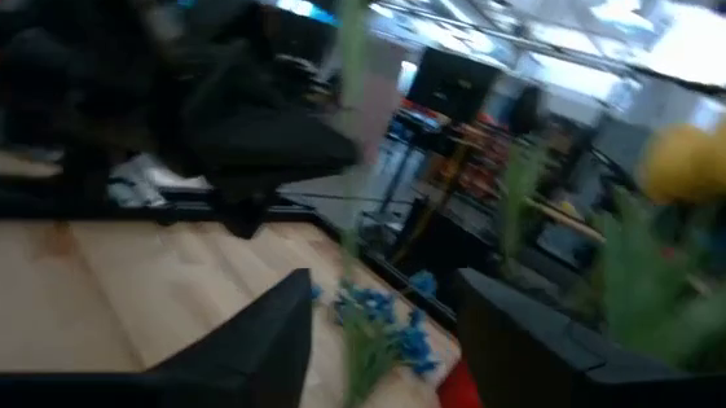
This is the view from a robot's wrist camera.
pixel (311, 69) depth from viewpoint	4605 millimeters
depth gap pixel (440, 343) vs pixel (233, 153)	346 millimeters
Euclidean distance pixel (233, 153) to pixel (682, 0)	4925 millimeters
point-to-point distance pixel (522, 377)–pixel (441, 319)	540 millimeters
